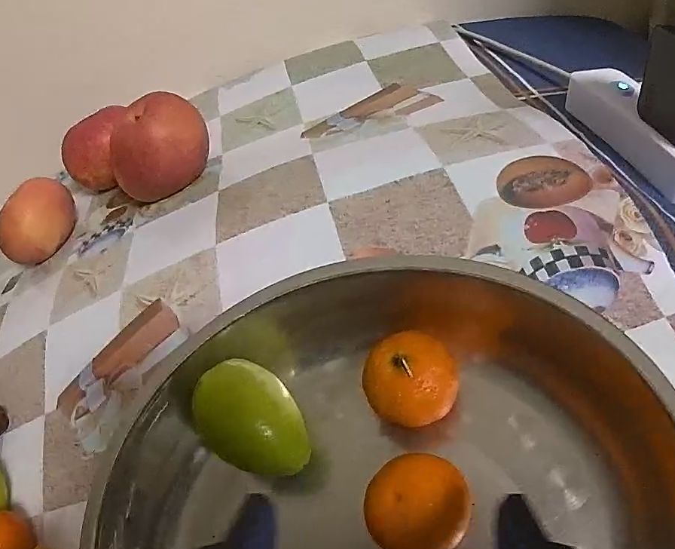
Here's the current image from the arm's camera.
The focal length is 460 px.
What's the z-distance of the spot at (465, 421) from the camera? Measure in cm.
16.6 cm
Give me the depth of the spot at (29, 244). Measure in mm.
308 mm
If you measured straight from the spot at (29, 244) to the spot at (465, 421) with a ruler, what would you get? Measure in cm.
33.8 cm
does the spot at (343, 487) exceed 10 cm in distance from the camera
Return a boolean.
True
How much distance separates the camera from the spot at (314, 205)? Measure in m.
0.253 m
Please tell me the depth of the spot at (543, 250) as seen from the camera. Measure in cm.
20.3 cm
